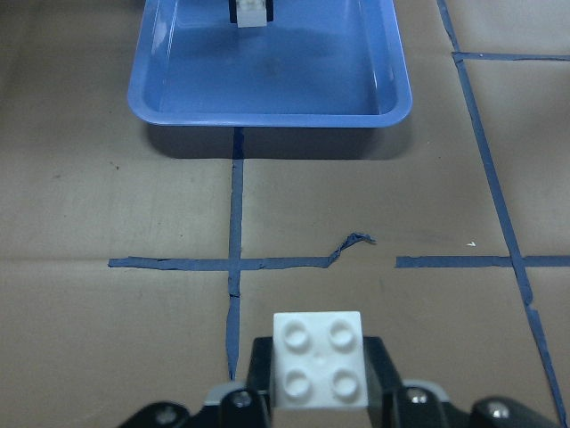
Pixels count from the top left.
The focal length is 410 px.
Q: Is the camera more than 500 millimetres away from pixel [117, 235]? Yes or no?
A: No.
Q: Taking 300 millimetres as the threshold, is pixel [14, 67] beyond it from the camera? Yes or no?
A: Yes.
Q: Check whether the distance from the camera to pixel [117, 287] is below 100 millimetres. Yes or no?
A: No.
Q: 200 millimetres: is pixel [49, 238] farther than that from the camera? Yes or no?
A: Yes.
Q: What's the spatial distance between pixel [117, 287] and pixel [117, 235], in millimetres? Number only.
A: 45
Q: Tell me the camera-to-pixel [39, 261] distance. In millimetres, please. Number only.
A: 338
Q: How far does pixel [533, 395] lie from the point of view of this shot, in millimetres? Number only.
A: 304
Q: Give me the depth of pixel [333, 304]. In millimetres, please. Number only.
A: 330
